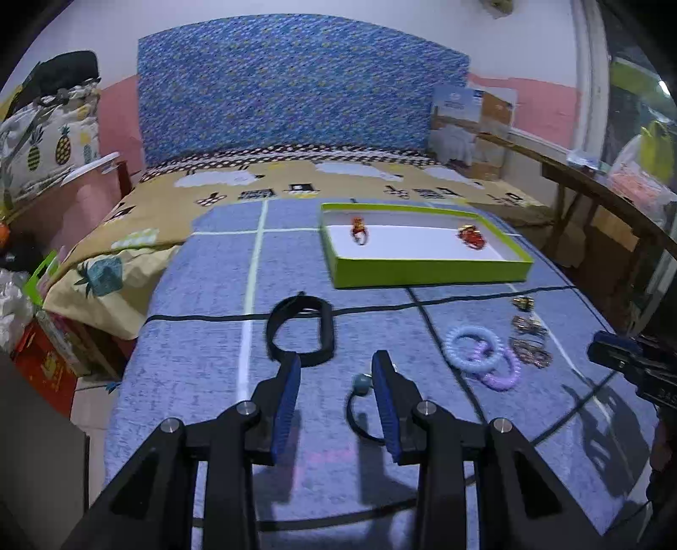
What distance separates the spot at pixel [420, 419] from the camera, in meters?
Looking through the camera, the spot at pixel [420, 419] is about 0.070 meters away.

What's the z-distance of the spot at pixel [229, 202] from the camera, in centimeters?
Seen from the camera, the spot at pixel [229, 202] lies at a depth of 60.4 centimeters.

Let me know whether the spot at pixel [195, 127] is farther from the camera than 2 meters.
no

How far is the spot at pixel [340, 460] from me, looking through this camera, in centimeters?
Looking through the camera, the spot at pixel [340, 460] is about 12.8 centimeters away.

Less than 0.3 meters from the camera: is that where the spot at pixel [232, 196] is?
no

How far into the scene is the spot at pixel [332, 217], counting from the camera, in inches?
The distance from the camera to the spot at pixel [332, 217] is 14.2 inches.

